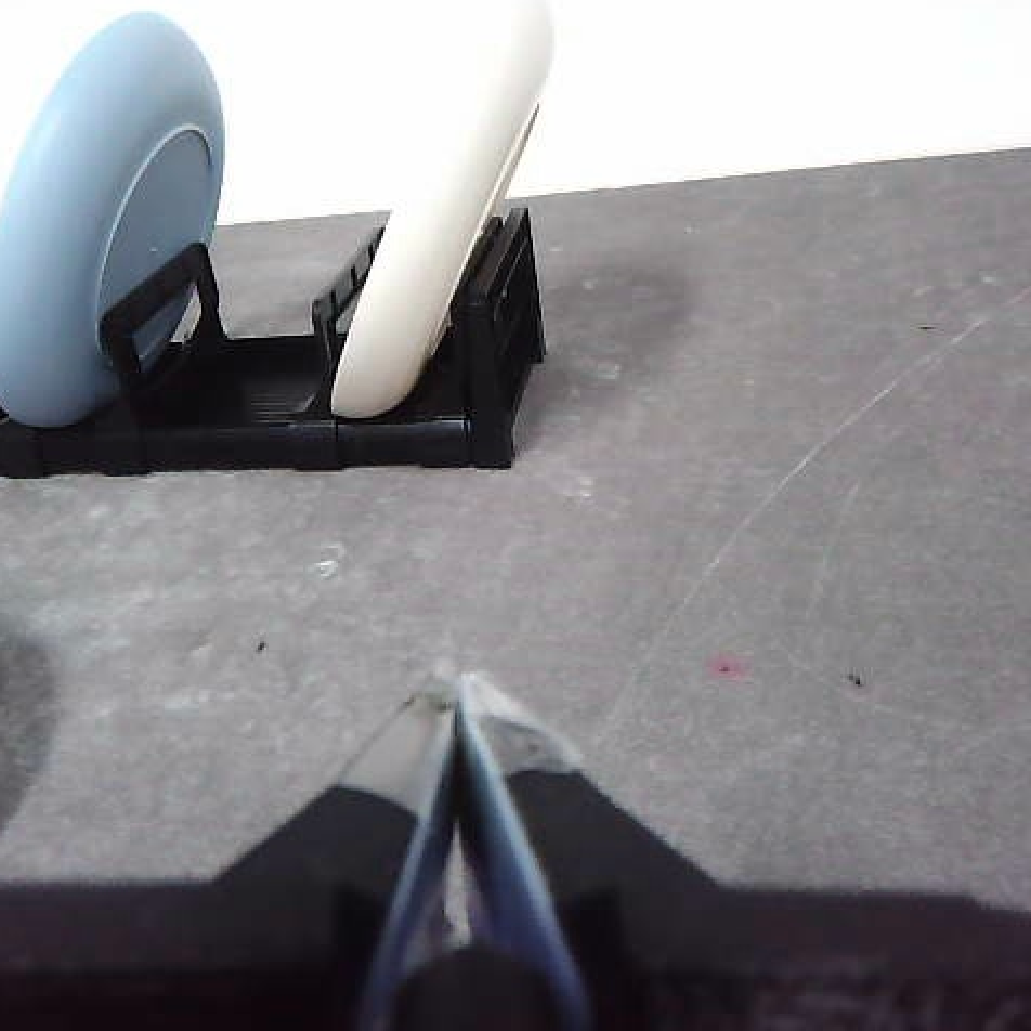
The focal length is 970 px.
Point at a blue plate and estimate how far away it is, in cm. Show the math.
Location: (111, 191)
Edges: (7, 410), (191, 42)
Span in pixels = sqrt((191 - 7)^2 + (410 - 42)^2) = 411 px
Actual span ≈ 17.9 cm
Depth = focal length * actual span / span in pixels = 970 * 17.9 / 411 = 42.2 cm
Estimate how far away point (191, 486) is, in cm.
45.4
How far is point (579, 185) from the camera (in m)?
0.751
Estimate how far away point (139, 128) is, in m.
0.398
